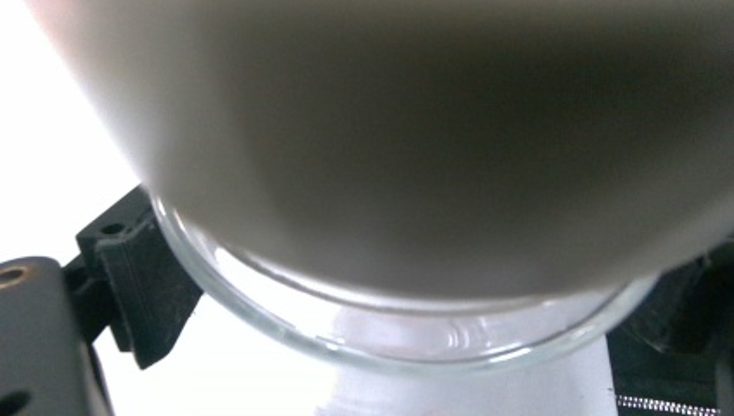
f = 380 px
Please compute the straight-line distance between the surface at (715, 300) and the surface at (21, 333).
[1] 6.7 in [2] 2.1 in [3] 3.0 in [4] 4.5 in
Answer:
4
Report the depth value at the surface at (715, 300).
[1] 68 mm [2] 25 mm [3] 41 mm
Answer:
1
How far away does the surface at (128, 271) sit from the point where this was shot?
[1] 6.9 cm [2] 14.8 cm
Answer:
1
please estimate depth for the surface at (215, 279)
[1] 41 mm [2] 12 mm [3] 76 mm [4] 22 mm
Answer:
3
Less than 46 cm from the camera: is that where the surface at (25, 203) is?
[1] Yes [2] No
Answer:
1
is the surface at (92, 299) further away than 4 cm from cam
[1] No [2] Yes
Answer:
2
